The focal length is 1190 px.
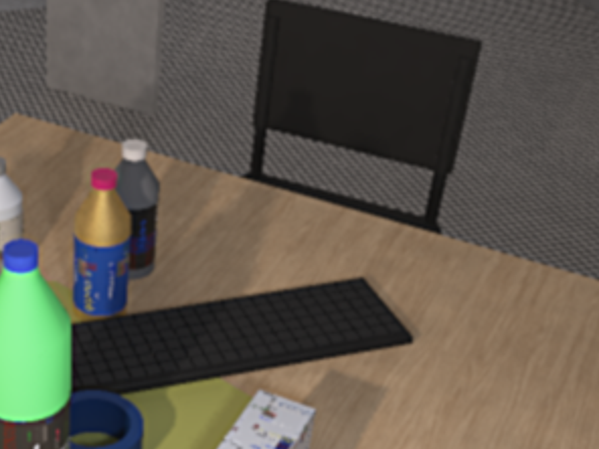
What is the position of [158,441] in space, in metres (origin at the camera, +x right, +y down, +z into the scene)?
(-0.148, 0.232, 1.261)

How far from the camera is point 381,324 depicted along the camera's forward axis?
147.0 cm

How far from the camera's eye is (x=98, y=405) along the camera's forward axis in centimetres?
124.0

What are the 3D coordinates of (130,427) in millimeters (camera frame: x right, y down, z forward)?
(-170, 208, 1203)

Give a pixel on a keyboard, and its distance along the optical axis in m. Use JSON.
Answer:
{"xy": [231, 336], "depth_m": 1.408}

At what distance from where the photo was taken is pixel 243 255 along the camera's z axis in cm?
159.2

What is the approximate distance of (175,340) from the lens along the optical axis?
4.553 feet

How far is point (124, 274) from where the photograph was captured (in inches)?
55.29

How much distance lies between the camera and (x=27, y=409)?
102.8 cm

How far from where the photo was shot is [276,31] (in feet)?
7.957

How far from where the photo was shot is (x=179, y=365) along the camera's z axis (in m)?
1.350
